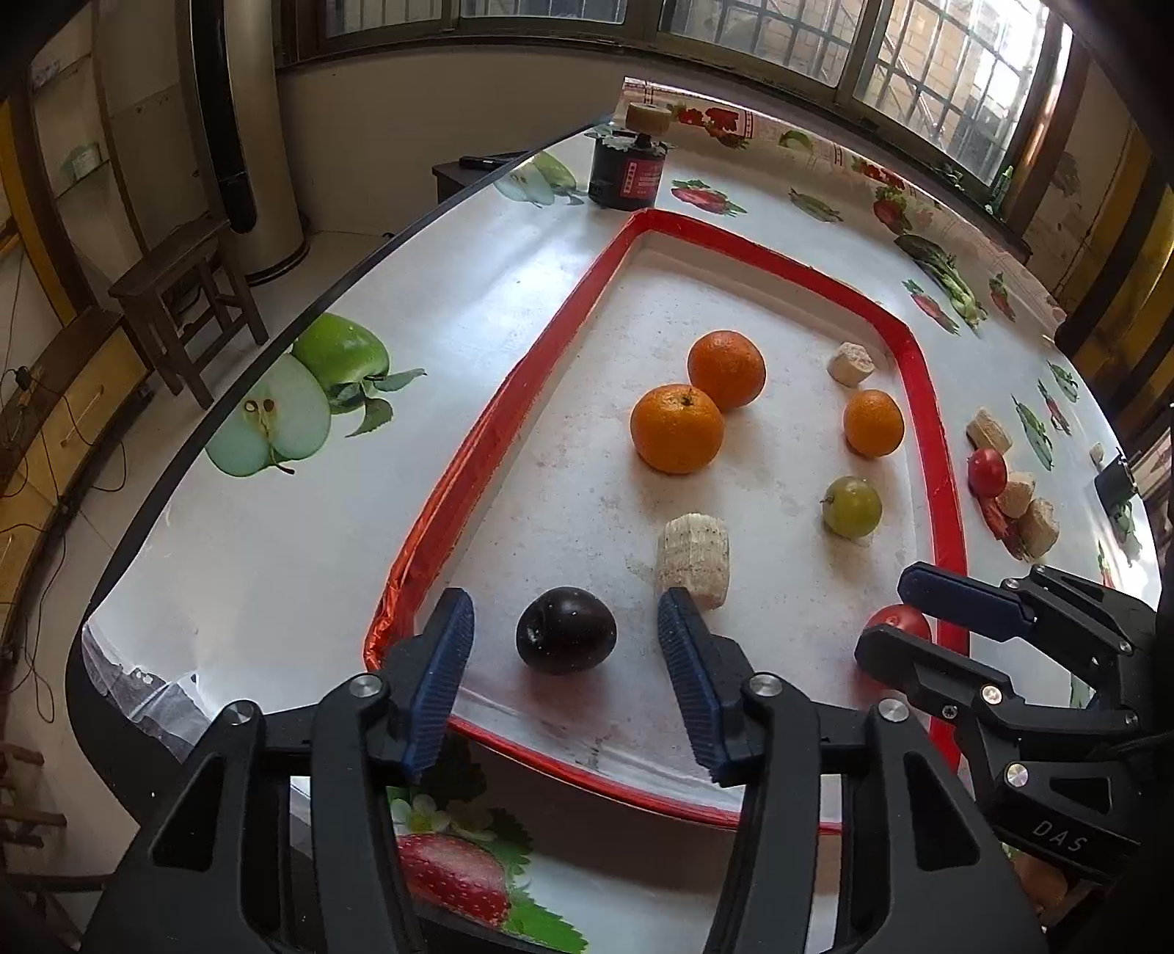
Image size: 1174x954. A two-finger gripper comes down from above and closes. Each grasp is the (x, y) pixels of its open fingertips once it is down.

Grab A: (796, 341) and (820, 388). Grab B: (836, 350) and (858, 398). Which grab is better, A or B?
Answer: B

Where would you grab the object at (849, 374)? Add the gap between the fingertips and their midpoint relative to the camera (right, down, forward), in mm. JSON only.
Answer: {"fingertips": [[805, 368], [884, 382]], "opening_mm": 68, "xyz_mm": [167, -62, 222]}

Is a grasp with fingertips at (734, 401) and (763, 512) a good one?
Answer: No

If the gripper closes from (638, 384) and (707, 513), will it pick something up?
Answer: Yes

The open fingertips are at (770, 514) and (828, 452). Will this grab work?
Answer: No

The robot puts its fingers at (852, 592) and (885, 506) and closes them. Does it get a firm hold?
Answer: No

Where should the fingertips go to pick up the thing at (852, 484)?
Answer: [[785, 460], [894, 572]]

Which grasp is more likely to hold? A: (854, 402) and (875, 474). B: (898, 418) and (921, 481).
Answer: A

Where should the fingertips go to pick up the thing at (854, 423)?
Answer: [[827, 396], [900, 475]]

